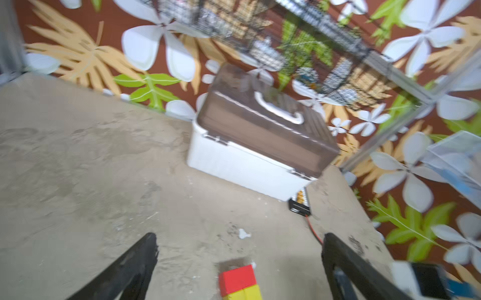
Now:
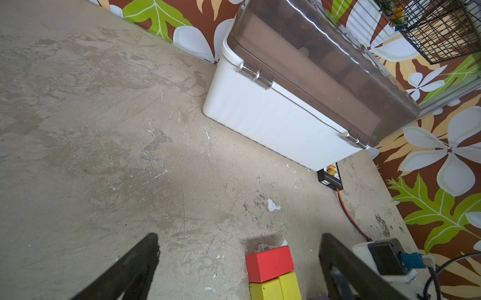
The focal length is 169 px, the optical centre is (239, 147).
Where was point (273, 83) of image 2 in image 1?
[230, 142]
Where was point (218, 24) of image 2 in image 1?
[198, 96]
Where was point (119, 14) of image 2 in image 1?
[127, 99]
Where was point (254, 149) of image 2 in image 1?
[229, 188]
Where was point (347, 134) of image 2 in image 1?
[293, 171]
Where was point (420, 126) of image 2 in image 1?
[383, 151]
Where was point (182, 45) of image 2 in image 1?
[172, 112]
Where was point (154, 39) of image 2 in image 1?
[152, 113]
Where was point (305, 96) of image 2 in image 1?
[254, 147]
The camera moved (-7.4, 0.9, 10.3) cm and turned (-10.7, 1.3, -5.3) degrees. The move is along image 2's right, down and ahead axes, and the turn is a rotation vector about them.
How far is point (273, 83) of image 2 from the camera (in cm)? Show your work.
Same point in image 1: (230, 142)
Lens distortion: small
Without the rotation = (230, 142) rotated by (10.7, -1.3, 5.3) degrees = (228, 109)
Shift in x = 228 − 273 = -45 px
Pixels from centre = 228 − 239 = -11 px
Depth = (focal length × move right − pixels from centre × move ahead) ÷ shift = (169 × (-7.4) − (-11) × 10.3) ÷ (-45) = (-1250.6 − (-113.3)) ÷ (-45) = -1137.3 ÷ (-45) = 25.3 cm
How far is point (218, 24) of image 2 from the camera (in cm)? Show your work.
Same point in image 1: (198, 96)
Lens distortion: small, but non-square pixels can throw off triangulation
Depth ≈ 40.4 cm
